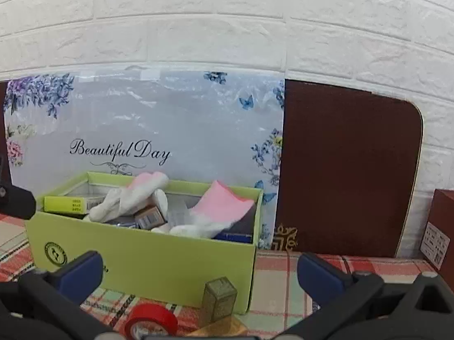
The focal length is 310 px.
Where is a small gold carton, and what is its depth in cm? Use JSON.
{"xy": [219, 299], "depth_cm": 24.6}
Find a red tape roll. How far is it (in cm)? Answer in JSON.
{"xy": [151, 320], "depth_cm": 23.6}
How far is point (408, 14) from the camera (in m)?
0.319
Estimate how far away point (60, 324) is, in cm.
6.2
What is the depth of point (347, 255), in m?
0.411
